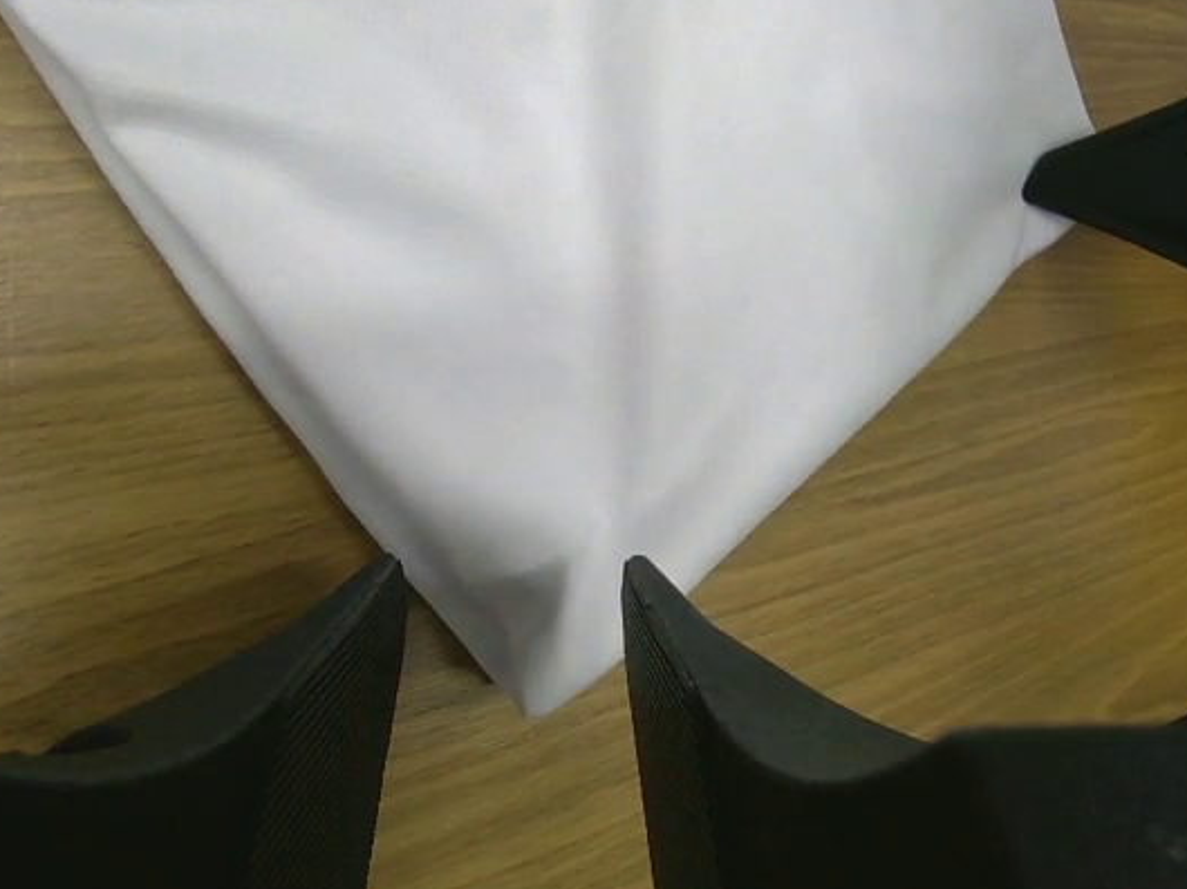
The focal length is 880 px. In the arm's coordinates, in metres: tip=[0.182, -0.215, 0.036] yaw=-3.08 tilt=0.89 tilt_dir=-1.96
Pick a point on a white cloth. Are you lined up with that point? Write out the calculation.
White cloth: pixel (576, 220)
Going straight down, the gripper lands at: (469, 560)
Offset right in the image: about 0.021 m
Offset up in the image: about 0.063 m
Image right, in the arm's axes = (cos(yaw), sin(yaw)) = (cos(-3.08), sin(-3.08)) = (-0.998, -0.062)
Image up, in the arm's axes = (-sin(yaw), cos(yaw)) = (0.062, -0.998)
Move = offset right * image right + offset up * image up = 0.021 * (-0.998, -0.062) + 0.063 * (0.062, -0.998) = (-0.017, -0.064) m
New position = tip + move = (0.182, -0.215) + (-0.017, -0.064) = (0.165, -0.279) m
Distance to move = sqrt((-0.017)^2 + (-0.064)^2) = 0.066 m
Lined up (within 0.02 m)? 0.066 >= 0.02, so no
